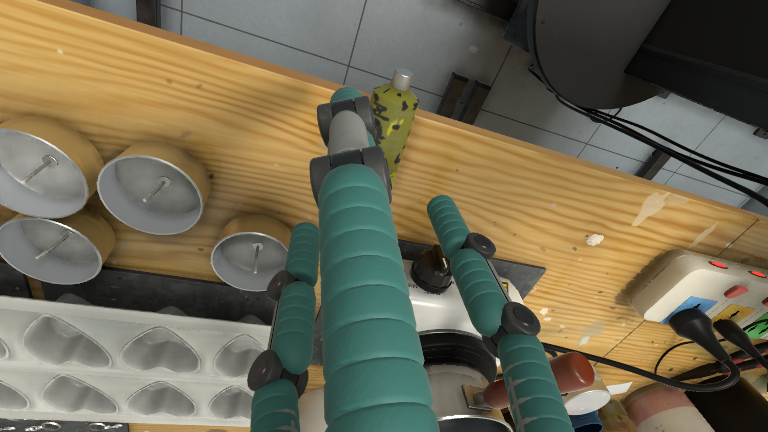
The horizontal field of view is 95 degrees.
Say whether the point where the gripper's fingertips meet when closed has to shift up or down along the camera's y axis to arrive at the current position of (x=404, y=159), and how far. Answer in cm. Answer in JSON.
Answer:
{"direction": "up", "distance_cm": 3.1}

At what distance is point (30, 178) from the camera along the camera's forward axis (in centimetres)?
19.9

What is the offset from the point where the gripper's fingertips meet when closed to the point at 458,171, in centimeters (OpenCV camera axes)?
(6.2, -2.4, 8.2)

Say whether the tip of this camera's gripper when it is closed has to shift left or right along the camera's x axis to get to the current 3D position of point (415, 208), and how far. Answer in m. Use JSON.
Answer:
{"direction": "right", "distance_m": 0.032}

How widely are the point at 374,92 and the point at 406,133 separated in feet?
0.10

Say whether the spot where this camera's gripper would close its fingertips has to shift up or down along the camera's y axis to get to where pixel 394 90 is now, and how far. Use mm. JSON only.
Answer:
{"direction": "up", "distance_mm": 62}

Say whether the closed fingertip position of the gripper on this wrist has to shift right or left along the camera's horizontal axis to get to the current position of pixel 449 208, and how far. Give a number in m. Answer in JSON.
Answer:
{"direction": "right", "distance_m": 0.042}

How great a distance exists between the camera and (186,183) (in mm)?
234

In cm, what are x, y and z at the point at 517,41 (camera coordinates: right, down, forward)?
(28.7, -37.6, 76.8)

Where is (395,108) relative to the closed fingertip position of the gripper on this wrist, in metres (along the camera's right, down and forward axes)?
(0.015, -0.052, 0.025)

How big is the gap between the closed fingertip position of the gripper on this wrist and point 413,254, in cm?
13.0

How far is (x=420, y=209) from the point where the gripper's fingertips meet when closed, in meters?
0.10

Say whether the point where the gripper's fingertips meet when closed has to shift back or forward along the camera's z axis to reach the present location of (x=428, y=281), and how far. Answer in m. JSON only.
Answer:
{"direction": "forward", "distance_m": 0.079}

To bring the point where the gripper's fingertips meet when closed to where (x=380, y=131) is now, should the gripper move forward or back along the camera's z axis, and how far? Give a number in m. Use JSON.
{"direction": "forward", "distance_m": 0.037}

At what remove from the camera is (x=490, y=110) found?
3.371ft

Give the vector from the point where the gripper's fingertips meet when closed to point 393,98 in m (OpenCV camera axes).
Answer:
(0.013, -0.057, 0.023)

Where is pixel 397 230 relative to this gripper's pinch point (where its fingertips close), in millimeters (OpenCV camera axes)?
(19, 20, 108)

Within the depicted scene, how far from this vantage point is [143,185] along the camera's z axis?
0.23m

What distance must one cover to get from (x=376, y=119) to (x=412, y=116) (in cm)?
2.1

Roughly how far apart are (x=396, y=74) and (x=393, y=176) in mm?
71
